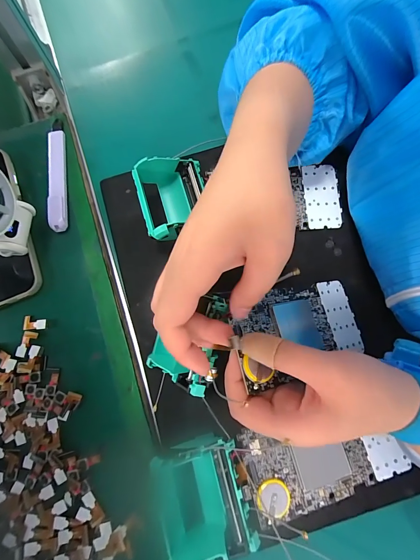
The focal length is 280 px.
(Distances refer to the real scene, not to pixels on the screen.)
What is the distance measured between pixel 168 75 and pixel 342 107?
0.820ft

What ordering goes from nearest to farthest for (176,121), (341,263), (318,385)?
(318,385), (341,263), (176,121)

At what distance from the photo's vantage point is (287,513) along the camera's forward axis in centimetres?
20.2

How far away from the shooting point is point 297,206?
27.3cm

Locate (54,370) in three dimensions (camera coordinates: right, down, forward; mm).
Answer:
(-133, 77, 241)

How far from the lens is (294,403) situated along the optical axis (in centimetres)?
16.8

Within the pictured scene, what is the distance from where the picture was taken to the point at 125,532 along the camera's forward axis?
8.26 inches

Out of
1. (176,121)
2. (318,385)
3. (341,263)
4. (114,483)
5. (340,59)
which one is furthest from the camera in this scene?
(176,121)

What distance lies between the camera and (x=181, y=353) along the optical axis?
152mm

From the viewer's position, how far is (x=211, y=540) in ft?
0.647

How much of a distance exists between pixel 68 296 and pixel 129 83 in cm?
30.1

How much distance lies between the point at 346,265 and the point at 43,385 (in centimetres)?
28.8

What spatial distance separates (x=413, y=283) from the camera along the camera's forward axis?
0.632 ft

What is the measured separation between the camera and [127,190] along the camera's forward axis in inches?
11.30

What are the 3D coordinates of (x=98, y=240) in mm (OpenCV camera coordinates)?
(-108, -38, 271)

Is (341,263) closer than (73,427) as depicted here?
No

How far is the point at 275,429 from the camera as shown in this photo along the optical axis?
16.4cm

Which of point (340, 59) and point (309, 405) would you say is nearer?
point (309, 405)

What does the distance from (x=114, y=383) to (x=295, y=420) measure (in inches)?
5.88

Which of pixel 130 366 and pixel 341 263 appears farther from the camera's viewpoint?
pixel 341 263

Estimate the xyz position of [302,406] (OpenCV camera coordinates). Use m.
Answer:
(0.054, 0.074, 0.164)

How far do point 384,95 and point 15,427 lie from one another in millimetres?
401

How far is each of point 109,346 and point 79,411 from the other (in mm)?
55
